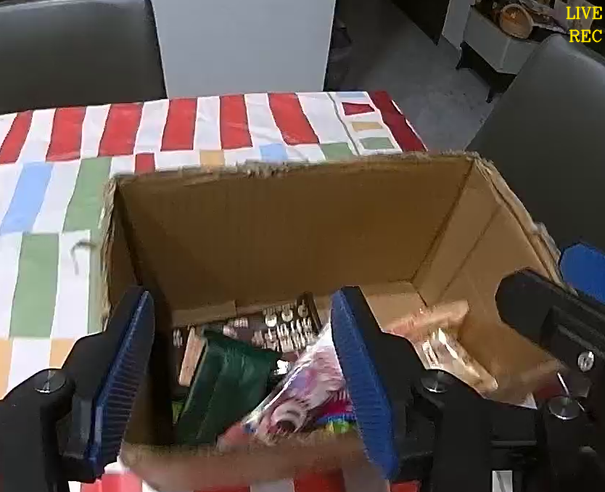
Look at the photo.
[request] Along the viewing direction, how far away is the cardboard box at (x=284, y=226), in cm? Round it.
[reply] 28 cm
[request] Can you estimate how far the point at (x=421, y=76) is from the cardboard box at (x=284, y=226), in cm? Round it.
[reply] 221 cm
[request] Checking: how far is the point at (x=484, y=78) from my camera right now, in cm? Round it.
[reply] 226 cm
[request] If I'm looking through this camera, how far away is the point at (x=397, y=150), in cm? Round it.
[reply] 52 cm
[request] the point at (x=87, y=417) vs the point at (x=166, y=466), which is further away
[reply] the point at (x=166, y=466)
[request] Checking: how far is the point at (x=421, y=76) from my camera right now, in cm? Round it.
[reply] 220 cm
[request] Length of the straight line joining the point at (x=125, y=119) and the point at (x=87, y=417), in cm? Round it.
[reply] 49 cm
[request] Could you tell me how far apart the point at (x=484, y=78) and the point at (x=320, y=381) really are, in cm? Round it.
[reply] 246 cm
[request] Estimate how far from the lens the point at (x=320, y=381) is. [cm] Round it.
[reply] 26 cm
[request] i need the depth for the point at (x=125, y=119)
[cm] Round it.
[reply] 49 cm
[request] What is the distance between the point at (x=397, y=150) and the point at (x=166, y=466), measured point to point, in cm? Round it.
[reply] 45 cm
